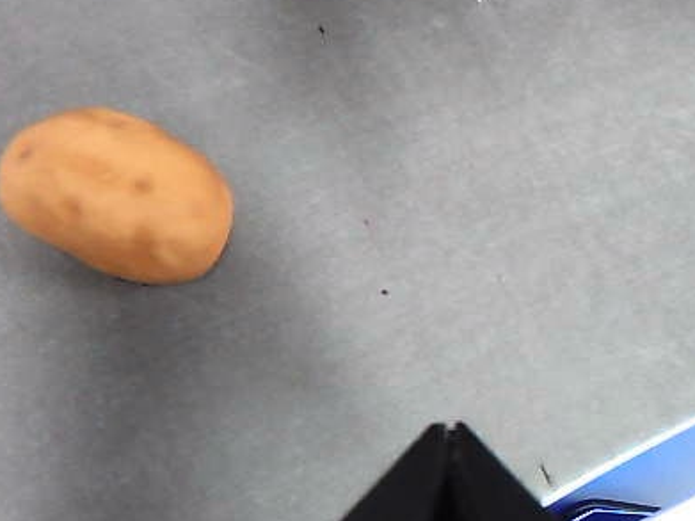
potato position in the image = (116,196)
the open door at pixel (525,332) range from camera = Not in frame.
